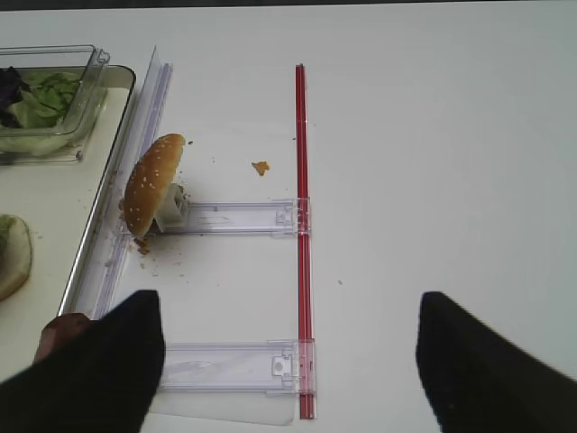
The crumb at pixel (261, 167) lies ahead of the gripper tips, along the gripper axis, by 33.0 centimetres.
The red strip is located 24.0 centimetres from the end effector's fingertips.
From where the picture was taken, the pale bottom bun is about 37.2 centimetres away.
The left/right gap between the gripper fingers and the pale bottom bun measures 22.8 centimetres to the left.
For the fingers to line up with the crumb at pixel (261, 167), the hand should shift 2.7 centimetres to the left.
